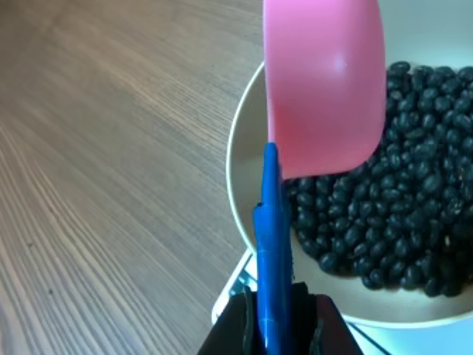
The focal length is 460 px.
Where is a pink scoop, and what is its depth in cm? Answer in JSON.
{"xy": [325, 62], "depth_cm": 12.2}
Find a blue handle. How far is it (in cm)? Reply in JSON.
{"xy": [271, 212], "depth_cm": 8.8}
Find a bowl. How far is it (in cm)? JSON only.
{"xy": [463, 21], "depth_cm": 23.1}
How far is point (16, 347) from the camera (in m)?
0.396
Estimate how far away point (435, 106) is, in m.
0.248
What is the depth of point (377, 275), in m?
0.227
